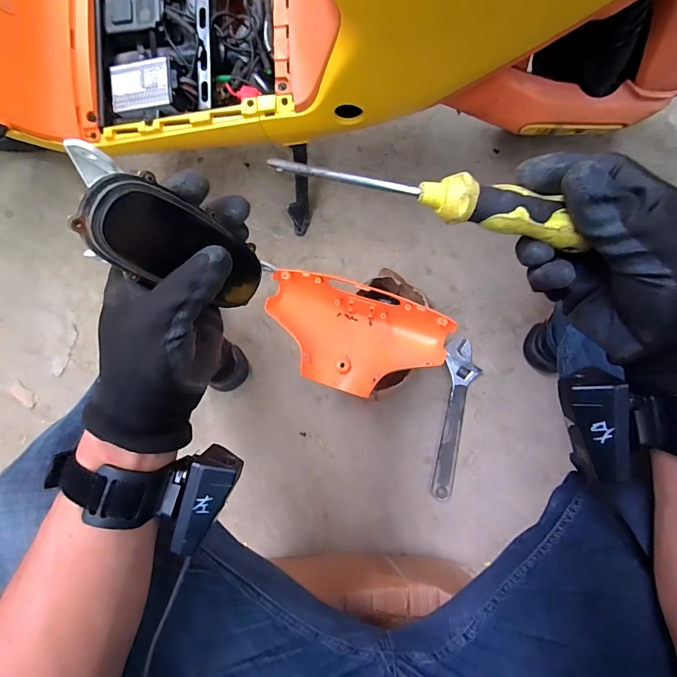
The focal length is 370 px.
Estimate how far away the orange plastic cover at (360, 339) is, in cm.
60.3
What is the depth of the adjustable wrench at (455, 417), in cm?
69.5
